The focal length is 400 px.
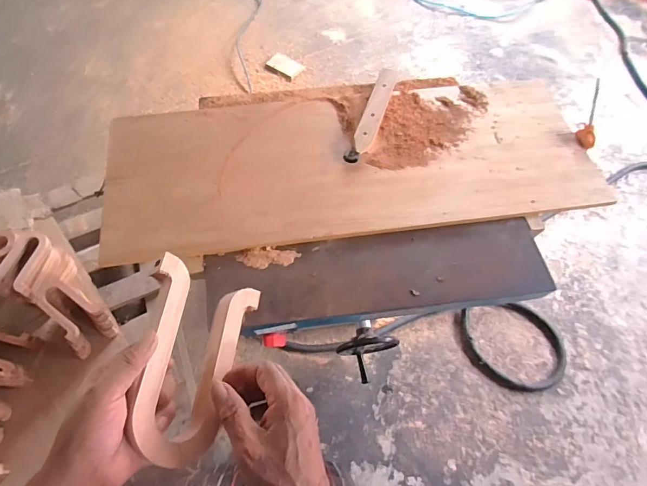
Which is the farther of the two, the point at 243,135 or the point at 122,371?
the point at 243,135

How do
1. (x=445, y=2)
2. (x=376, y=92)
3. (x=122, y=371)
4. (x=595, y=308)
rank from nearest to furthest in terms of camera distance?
(x=122, y=371), (x=376, y=92), (x=595, y=308), (x=445, y=2)

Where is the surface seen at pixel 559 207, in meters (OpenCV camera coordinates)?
(0.467, -0.074, 0.862)

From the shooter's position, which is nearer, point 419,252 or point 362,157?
point 419,252

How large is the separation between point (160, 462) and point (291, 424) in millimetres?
124

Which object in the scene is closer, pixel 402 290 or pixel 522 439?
pixel 402 290

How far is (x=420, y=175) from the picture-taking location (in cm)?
86.9

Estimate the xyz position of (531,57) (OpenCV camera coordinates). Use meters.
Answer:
(1.099, -1.000, 2.250)

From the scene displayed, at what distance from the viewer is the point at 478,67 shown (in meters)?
2.151

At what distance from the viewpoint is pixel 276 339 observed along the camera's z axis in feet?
2.715

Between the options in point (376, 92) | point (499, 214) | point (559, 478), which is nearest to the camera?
point (499, 214)

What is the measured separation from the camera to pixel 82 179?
1484 millimetres

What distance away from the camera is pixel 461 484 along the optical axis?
4.388 feet

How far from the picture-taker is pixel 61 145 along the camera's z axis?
1.661 meters

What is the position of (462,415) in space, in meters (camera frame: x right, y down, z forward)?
(0.455, 0.578, 1.430)

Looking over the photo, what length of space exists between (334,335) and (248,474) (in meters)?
1.161

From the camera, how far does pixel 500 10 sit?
93.18 inches

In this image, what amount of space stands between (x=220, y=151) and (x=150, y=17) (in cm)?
180.1

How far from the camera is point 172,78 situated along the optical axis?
1.910m

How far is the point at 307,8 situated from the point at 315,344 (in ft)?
6.183

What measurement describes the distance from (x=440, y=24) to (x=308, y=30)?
0.746 meters

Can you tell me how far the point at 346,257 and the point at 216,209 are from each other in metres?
0.271

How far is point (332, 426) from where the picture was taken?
53.98 inches
